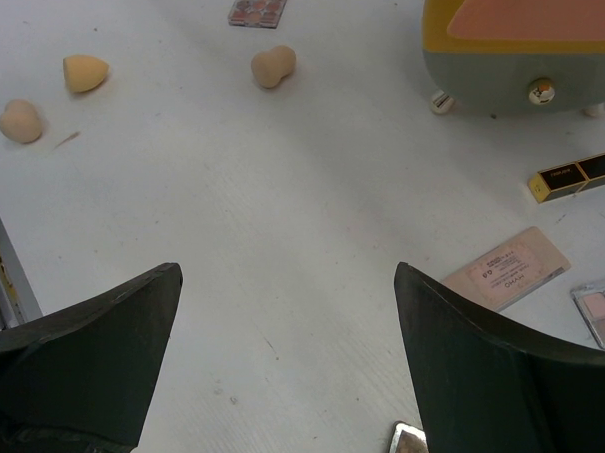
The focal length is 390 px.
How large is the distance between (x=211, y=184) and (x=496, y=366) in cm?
36.9

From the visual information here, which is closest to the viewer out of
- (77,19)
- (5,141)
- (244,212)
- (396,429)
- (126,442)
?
(126,442)

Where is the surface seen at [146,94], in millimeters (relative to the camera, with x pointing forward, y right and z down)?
(477, -190, -161)

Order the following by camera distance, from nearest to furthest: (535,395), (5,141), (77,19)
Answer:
1. (535,395)
2. (5,141)
3. (77,19)

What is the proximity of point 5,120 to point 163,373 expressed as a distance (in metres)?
0.34

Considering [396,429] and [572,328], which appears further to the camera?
[572,328]

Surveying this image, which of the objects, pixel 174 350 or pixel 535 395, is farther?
pixel 174 350

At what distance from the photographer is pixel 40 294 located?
0.38 metres

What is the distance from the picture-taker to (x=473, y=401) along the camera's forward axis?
3.28 inches

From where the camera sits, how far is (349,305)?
1.117ft

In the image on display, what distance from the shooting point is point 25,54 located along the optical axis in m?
0.53

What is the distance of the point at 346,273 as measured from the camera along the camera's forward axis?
0.35m

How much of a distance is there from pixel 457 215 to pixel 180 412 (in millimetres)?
298

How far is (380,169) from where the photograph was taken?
1.303 ft

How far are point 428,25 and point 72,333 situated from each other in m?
0.33

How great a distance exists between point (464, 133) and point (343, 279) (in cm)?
20.2

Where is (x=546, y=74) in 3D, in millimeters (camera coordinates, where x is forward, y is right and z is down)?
(338, 212, -132)

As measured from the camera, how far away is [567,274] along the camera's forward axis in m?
0.33

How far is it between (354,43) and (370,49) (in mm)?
23

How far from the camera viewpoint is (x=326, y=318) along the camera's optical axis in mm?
338

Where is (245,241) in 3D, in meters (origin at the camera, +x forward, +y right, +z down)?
(0.377, -0.055, 0.015)

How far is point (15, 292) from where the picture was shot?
0.38 meters

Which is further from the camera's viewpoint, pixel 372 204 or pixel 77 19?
pixel 77 19
